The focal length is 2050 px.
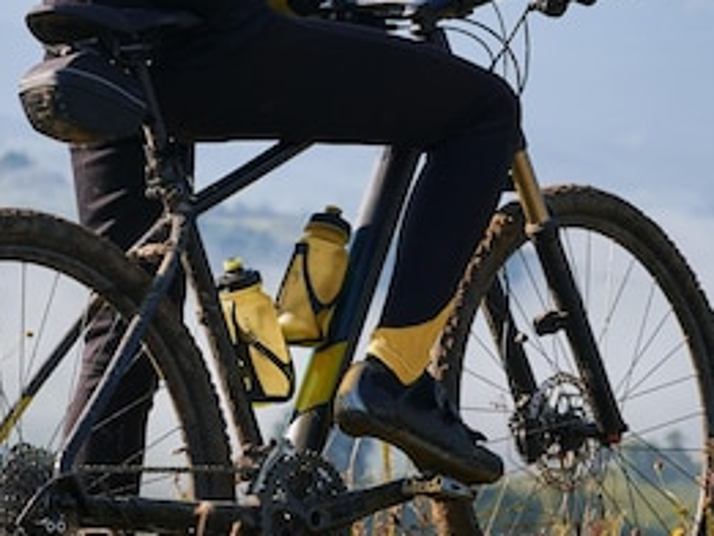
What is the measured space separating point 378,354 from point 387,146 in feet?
1.63

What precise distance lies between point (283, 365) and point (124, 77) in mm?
811

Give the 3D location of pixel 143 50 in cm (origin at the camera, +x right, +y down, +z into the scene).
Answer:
(-42, -43, 411)

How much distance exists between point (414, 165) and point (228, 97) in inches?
25.0

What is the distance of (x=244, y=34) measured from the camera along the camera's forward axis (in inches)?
167

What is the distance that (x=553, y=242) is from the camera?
211 inches

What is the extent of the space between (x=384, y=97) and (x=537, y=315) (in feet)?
3.77

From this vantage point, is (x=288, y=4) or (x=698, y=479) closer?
(x=288, y=4)

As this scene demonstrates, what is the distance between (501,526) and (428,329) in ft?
3.93

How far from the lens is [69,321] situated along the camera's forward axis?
419 centimetres

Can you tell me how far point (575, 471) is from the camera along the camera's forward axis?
5.47 meters

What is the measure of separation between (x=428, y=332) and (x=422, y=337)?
2 cm

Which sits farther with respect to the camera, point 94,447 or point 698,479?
point 698,479

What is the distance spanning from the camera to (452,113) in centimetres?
464

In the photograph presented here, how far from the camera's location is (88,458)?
4281 mm

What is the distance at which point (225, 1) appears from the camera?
422 cm

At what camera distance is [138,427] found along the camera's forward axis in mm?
4454

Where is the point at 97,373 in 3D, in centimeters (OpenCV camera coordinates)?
(-54, 22, 430)

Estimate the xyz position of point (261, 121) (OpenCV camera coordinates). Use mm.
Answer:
(-203, -311, 4364)

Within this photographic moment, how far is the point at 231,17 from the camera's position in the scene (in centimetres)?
424

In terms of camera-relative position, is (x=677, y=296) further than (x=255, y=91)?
Yes
